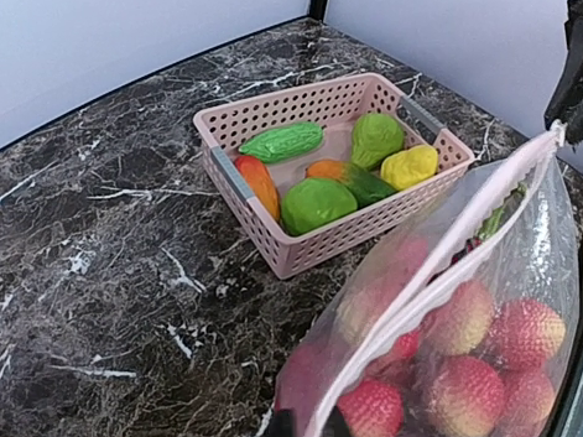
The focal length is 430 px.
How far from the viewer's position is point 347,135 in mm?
608

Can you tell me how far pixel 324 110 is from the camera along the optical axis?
0.59 m

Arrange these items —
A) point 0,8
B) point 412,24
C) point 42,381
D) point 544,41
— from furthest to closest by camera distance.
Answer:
point 412,24 > point 544,41 > point 0,8 > point 42,381

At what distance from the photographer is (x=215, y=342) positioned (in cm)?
39.0

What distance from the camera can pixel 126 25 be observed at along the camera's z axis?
58.4 centimetres

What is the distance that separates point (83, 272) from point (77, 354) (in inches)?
3.65

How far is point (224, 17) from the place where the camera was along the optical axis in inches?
29.08

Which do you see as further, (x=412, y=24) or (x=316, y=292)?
(x=412, y=24)

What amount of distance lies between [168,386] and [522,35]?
79.8cm

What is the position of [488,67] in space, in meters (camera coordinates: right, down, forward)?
(0.393, -0.299, 0.748)

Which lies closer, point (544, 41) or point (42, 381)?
point (42, 381)

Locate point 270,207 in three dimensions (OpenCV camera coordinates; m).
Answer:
(-0.022, -0.012, 0.442)

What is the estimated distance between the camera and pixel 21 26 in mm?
447

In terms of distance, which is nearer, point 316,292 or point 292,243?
point 292,243

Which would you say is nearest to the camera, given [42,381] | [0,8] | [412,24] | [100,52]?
[42,381]

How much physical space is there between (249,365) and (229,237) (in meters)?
0.15

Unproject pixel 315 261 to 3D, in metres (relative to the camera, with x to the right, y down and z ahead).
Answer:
(0.025, 0.046, 0.452)

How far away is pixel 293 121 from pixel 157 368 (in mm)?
363

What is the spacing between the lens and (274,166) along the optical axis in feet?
1.79

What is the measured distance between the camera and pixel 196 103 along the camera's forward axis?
620mm

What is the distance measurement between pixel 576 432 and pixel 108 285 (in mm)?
530

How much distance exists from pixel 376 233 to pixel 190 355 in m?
0.25

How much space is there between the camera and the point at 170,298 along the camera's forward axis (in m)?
0.41
